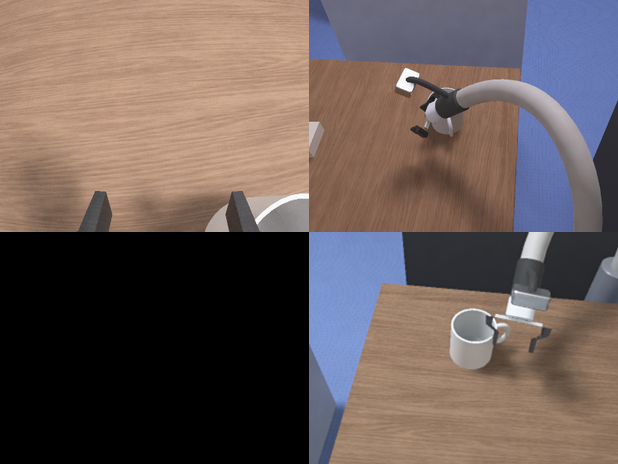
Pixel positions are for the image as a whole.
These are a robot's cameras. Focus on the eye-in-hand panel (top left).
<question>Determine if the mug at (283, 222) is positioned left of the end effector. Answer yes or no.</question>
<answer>no</answer>
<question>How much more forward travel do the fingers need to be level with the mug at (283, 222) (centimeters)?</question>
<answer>About 3.9 centimeters, forward only.</answer>
